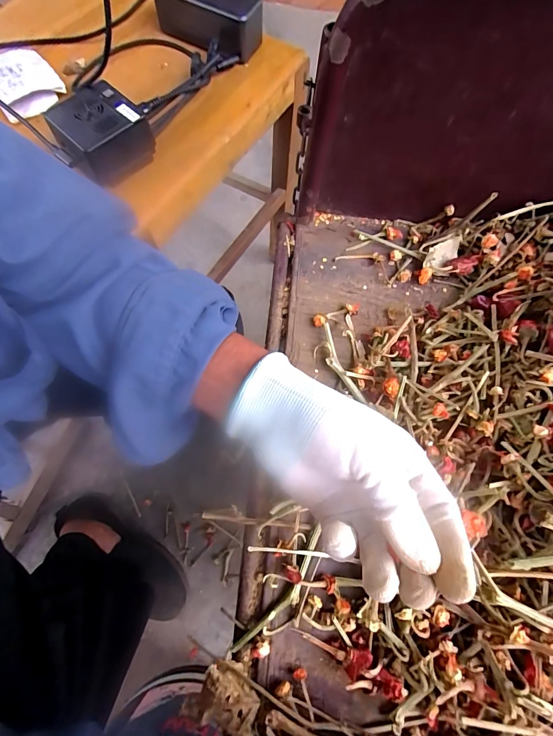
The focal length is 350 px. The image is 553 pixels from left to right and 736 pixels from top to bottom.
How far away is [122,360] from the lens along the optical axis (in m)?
0.246

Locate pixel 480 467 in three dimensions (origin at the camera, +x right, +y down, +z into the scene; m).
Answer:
(0.159, 0.077, 0.274)

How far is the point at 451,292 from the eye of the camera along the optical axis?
1.205 ft

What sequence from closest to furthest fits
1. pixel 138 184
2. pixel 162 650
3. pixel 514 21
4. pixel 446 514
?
1. pixel 446 514
2. pixel 514 21
3. pixel 138 184
4. pixel 162 650

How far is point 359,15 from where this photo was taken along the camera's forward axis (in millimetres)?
214

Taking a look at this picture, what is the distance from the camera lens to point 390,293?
36.4 cm

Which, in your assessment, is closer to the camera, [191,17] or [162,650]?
[191,17]

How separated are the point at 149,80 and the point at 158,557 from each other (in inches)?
28.80

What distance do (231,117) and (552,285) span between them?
0.389 metres

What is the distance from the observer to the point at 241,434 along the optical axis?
225 millimetres

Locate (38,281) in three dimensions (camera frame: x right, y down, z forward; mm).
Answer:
(-170, -62, 252)

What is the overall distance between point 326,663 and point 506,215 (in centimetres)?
42.8

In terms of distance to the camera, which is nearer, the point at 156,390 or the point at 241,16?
the point at 156,390

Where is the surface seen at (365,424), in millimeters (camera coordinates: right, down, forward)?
(51, 33, 203)

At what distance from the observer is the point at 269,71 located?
0.454 m

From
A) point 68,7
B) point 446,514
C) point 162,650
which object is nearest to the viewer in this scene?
point 446,514

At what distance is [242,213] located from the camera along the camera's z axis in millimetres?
931

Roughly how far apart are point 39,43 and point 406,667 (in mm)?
753

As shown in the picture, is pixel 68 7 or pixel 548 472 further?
pixel 68 7

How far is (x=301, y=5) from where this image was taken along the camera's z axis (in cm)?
112.8

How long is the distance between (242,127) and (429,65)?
0.240 meters

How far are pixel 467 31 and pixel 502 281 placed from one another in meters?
0.196

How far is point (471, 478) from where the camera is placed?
278 millimetres
